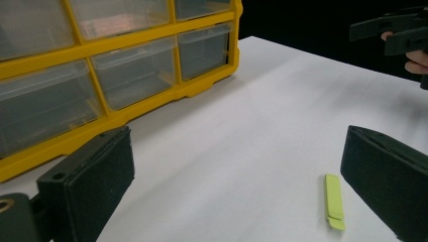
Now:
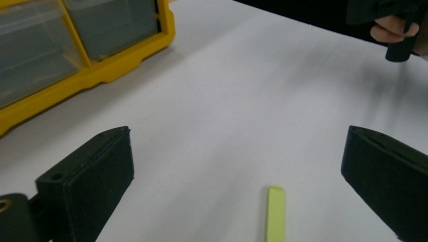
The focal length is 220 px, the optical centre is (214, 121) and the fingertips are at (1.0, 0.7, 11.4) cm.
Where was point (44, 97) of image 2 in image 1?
[149, 102]
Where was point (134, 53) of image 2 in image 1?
[209, 78]
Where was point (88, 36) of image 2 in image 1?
[182, 62]
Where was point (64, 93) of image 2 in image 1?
[161, 101]
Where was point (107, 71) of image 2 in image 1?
[191, 88]
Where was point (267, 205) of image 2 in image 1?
[325, 187]
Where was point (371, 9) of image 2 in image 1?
[405, 45]
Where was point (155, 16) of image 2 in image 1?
[226, 52]
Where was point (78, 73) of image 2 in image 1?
[171, 87]
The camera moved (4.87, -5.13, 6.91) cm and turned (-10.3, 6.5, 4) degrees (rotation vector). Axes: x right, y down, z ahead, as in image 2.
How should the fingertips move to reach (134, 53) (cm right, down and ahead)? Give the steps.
Same point in image 1: (209, 78)
Lens distortion: small
With the camera's turn undone = (209, 78) rotated by (10.3, -6.5, -4) degrees = (178, 36)
Shift in x = 178 - 134 = 44 px
Pixels from centre = 178 - 214 = -36 px
Depth = (focal length * move right - pixels from centre * move ahead) / shift = (220 * 4.87 - (-36) * 6.91) / 44 = (1071.4 - (-248.76)) / 44 = 1320.16 / 44 = 30.0 cm
Right of the camera = (x - centre x) * depth / focal length = (134 - 214) * 30.0 / 220 = -10.9 cm
Down from the camera = (y - centre y) * depth / focal length = (53 - 121) * 30.0 / 220 = -9.3 cm
From the fingertips = (right, down, depth) - fingertips = (-10.9, -9.3, 30.0) - (1.0, 0.7, 11.4) = (-11.9, -10.0, 18.6) cm
Between the fingers? no
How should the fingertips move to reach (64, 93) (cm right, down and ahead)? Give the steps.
Same point in image 1: (161, 101)
Lens distortion: small
With the camera's turn undone = (161, 101) rotated by (10.3, -6.5, -4) degrees = (129, 64)
Shift in x = 129 - 64 = 65 px
Pixels from centre = 129 - 214 = -85 px
Depth = (focal length * move right - pixels from centre * move ahead) / shift = (220 * 4.87 - (-85) * 6.91) / 65 = (1071.4 - (-587.35)) / 65 = 1658.75 / 65 = 25.5 cm
Right of the camera ≈ -17.6 cm
Down from the camera ≈ -3.3 cm
From the fingertips = (right, down, depth) - fingertips = (-17.6, -3.3, 25.5) - (1.0, 0.7, 11.4) = (-18.6, -4.0, 14.1) cm
Between the fingers? no
